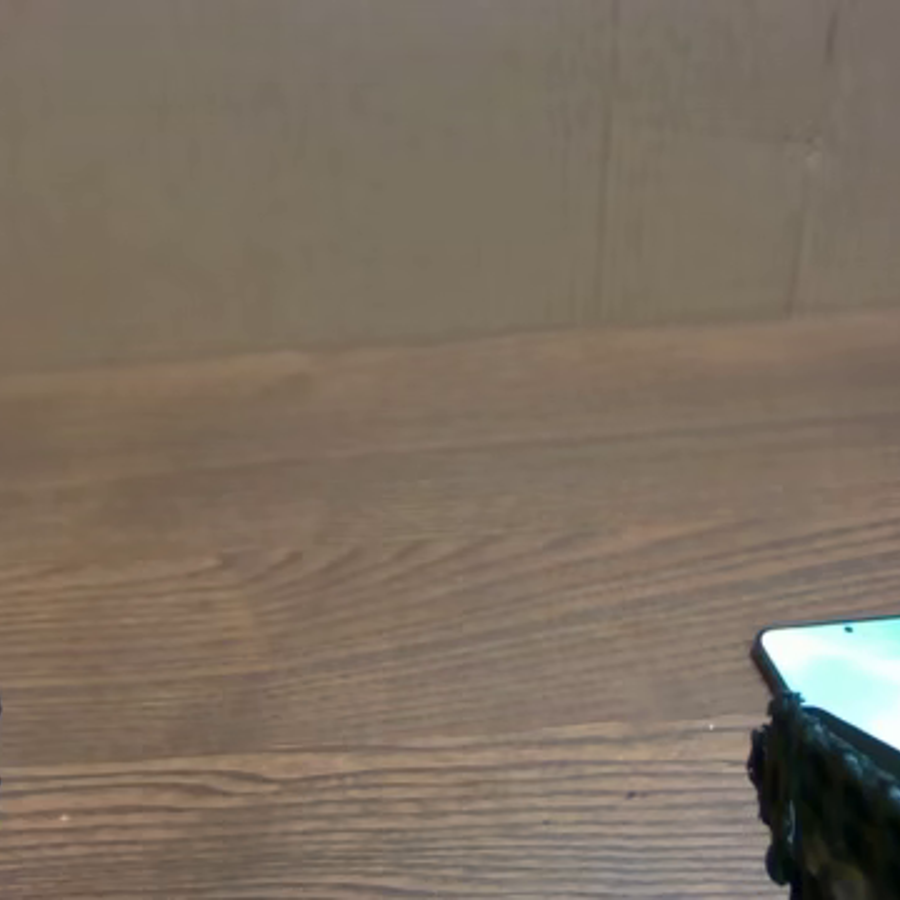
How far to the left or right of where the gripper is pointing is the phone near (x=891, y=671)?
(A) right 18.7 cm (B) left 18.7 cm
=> (A)
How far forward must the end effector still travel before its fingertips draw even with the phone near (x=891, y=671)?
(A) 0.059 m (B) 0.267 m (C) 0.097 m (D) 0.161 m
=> (D)
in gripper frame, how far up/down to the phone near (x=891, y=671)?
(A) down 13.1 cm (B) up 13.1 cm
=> (A)
